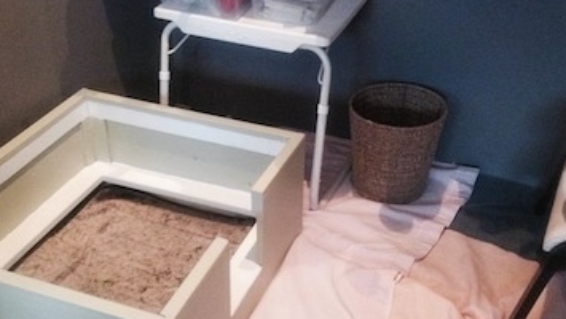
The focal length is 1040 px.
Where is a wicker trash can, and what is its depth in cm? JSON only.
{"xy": [394, 139], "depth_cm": 267.6}
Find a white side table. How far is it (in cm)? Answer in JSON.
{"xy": [275, 43], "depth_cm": 253.0}
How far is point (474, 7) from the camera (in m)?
2.72
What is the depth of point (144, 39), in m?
2.99
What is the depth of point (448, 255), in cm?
265.4
